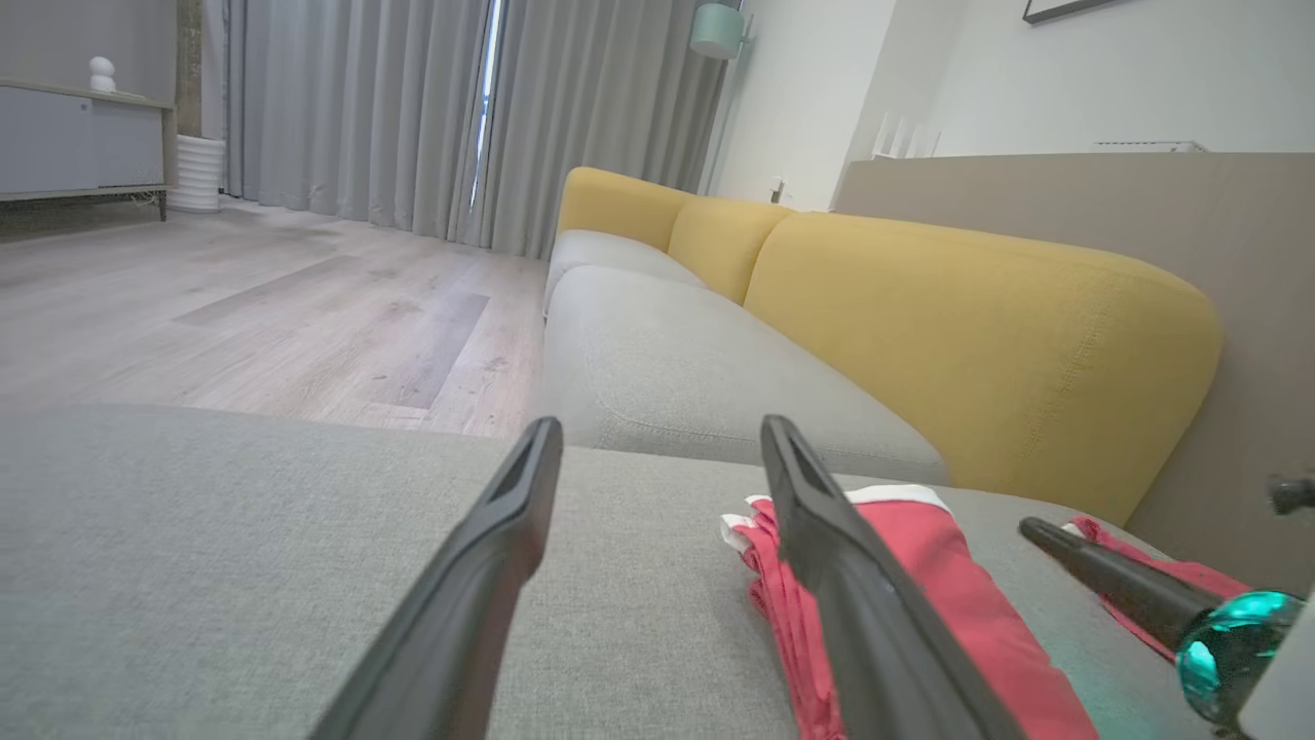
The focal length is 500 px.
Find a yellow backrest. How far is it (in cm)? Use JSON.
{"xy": [1034, 345], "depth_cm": 69.8}
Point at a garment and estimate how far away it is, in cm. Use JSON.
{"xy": [901, 510], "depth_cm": 28.9}
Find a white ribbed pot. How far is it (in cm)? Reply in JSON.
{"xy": [193, 196], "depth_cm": 236.4}
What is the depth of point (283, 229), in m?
2.529
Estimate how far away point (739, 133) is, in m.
2.923
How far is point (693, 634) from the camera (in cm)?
24.7
